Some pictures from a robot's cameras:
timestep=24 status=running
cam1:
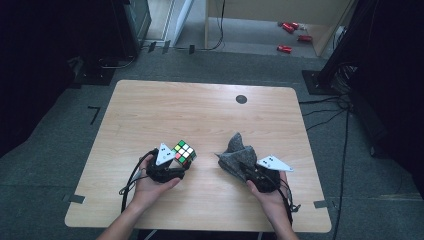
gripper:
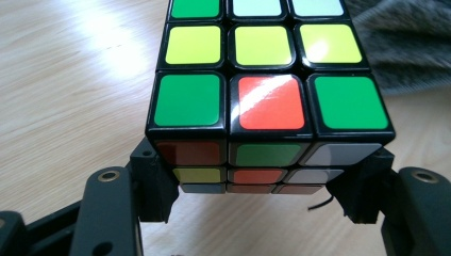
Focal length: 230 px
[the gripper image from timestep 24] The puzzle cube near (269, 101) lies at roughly 6 centimeters from the camera.
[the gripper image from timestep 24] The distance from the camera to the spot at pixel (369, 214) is 7 centimeters.
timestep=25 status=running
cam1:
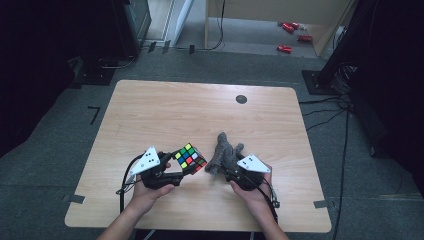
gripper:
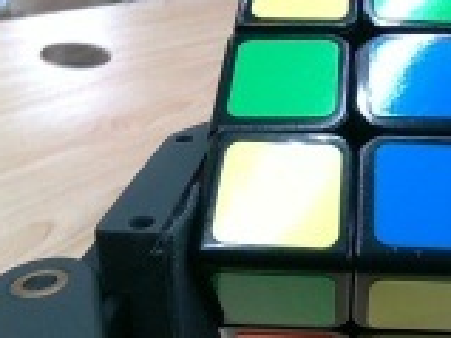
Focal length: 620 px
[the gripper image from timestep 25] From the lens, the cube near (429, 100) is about 9 centimeters away.
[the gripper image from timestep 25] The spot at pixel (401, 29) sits 9 centimeters from the camera.
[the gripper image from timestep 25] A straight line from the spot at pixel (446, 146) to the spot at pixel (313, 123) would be 2 centimeters long.
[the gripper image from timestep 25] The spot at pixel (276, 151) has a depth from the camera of 9 centimeters.
